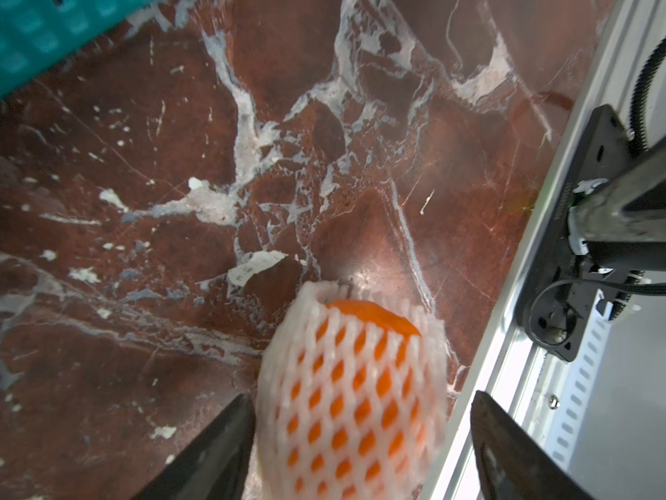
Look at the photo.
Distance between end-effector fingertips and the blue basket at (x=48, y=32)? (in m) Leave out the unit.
0.161
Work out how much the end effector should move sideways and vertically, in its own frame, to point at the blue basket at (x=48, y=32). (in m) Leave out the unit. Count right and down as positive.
-0.108, -0.107
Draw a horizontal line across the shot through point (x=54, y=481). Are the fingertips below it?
no
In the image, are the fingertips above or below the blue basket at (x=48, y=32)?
below
